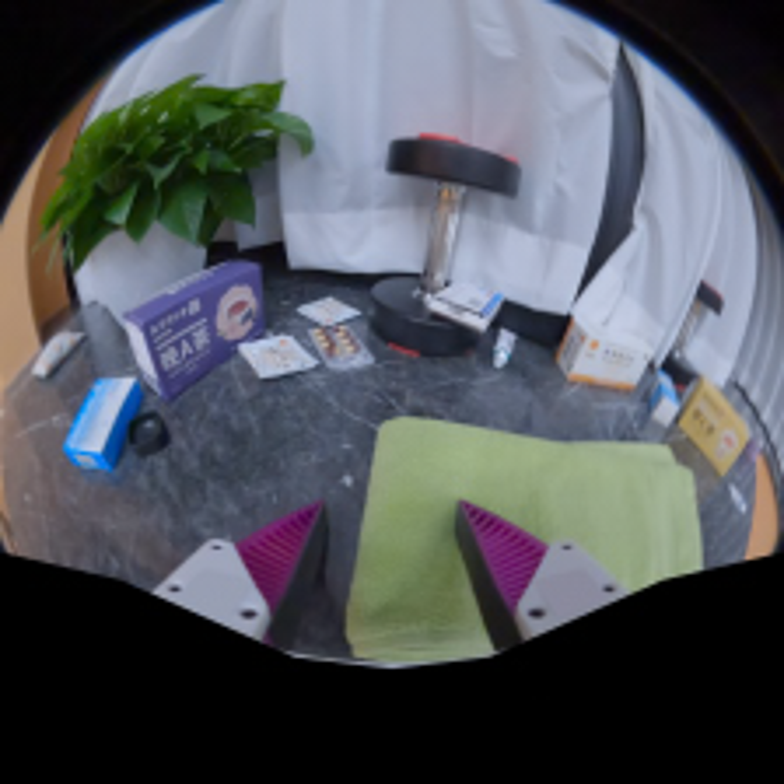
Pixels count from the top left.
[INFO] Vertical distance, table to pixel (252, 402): 0.0cm.
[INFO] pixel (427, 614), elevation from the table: 2.3cm.
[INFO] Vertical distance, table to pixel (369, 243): 9.5cm.
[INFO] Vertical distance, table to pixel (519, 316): 3.8cm.
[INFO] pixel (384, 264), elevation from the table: 6.2cm.
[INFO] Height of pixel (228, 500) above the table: 0.0cm.
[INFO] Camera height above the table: 20.7cm.
